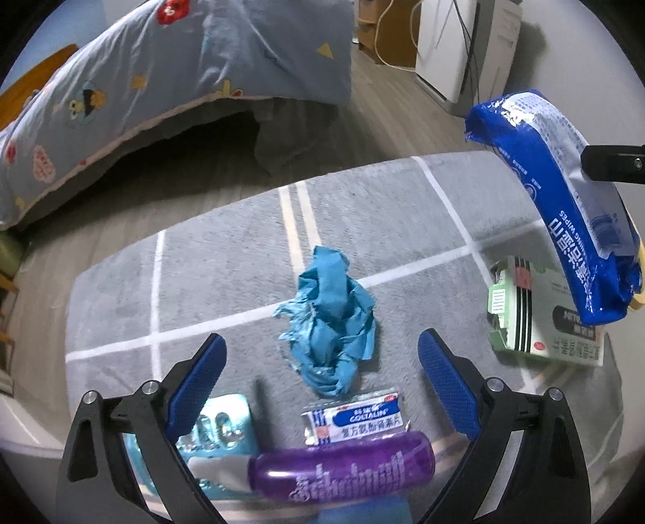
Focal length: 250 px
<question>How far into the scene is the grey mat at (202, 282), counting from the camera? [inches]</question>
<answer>6.5</answer>
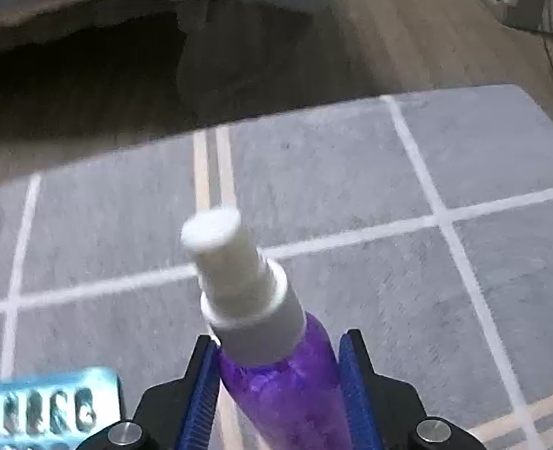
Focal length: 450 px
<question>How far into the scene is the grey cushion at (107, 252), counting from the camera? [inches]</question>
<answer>9.4</answer>
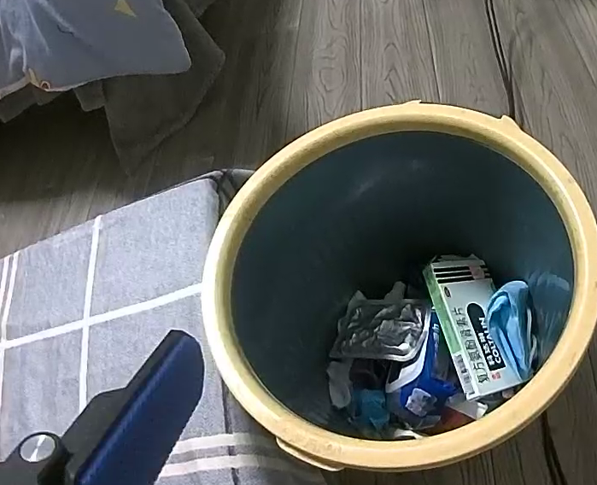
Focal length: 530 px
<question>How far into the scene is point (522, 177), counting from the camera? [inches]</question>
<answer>13.4</answer>
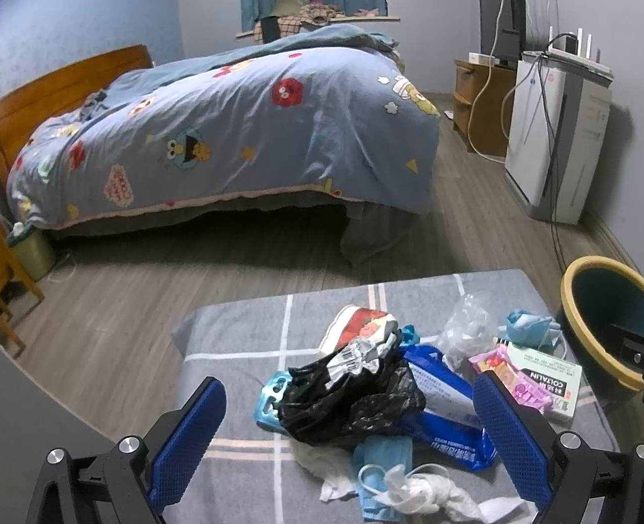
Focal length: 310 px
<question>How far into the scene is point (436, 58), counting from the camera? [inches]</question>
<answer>95.8</answer>
